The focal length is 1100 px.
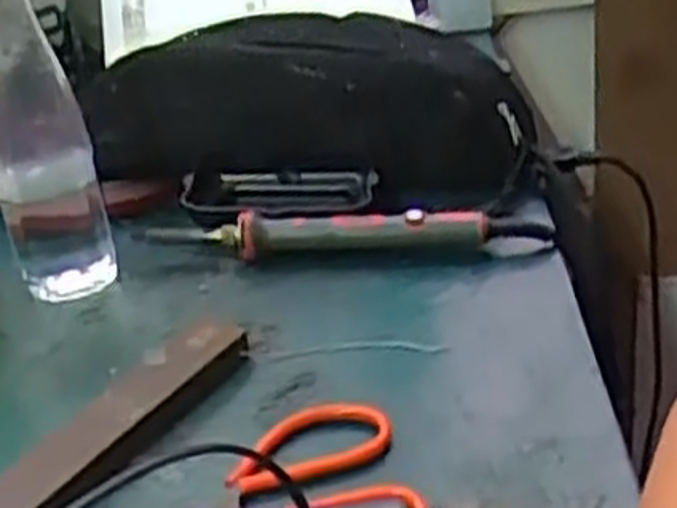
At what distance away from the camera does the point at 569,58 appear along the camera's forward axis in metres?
0.82

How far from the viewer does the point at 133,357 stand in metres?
0.57

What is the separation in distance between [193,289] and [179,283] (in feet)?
0.04

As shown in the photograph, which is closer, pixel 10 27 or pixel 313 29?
pixel 10 27

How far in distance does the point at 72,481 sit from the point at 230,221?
0.611 ft

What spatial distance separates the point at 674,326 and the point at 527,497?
51.0 cm

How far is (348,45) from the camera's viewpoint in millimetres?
621

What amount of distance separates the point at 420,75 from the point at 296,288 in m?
0.14

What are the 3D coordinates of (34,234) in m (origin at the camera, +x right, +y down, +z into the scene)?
(-0.172, -0.011, 0.622)

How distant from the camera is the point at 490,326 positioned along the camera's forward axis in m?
0.54

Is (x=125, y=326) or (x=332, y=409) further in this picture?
(x=125, y=326)

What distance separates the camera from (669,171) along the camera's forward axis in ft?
2.82

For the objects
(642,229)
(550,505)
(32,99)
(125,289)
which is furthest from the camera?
(642,229)

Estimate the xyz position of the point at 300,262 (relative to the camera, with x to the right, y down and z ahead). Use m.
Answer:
(-0.020, 0.005, 0.598)

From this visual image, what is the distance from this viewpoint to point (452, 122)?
0.63 meters

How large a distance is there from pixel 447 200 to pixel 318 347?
0.470 feet

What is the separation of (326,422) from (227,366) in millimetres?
61

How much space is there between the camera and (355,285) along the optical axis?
57.9 cm

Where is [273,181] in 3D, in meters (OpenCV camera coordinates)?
(-0.037, -0.042, 0.634)

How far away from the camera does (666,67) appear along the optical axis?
0.80 m

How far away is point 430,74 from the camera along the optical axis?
0.63m

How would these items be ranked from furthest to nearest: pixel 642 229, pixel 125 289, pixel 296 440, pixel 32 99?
pixel 642 229 → pixel 125 289 → pixel 32 99 → pixel 296 440

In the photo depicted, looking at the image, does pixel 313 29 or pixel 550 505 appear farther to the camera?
pixel 313 29
